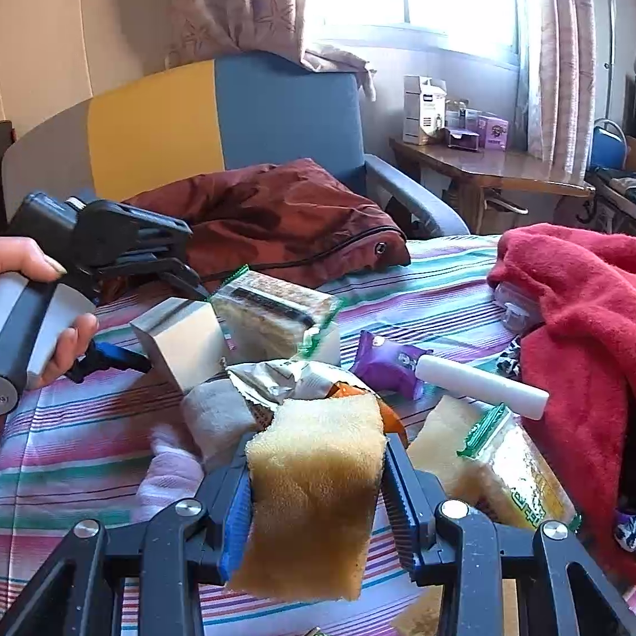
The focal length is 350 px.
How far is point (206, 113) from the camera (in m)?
0.700
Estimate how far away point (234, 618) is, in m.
0.149
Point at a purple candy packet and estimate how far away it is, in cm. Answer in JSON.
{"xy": [384, 365], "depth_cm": 26.2}
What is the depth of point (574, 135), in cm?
84.9
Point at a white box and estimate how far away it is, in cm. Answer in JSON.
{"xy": [422, 94], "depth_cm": 80.5}
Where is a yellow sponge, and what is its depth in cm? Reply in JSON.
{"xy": [315, 466], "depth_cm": 9.2}
